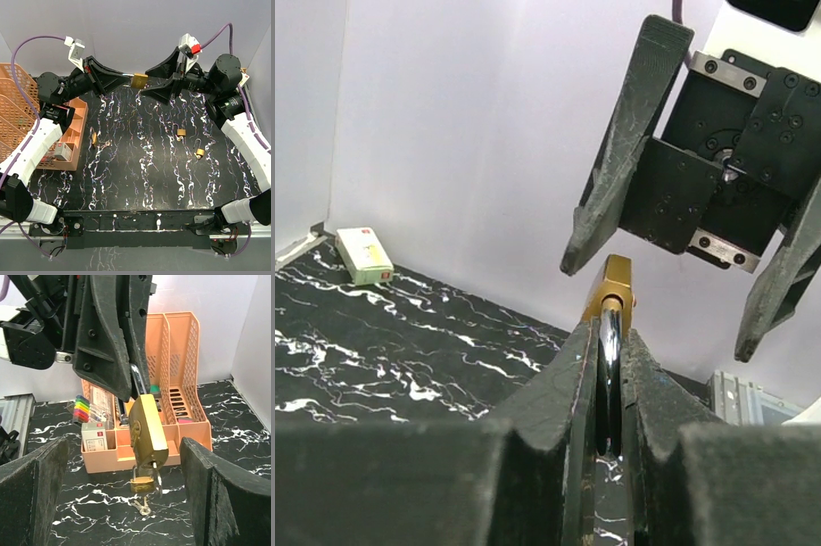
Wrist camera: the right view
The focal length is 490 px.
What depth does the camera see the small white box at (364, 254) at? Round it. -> 78 cm
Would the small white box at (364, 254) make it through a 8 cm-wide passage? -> Yes
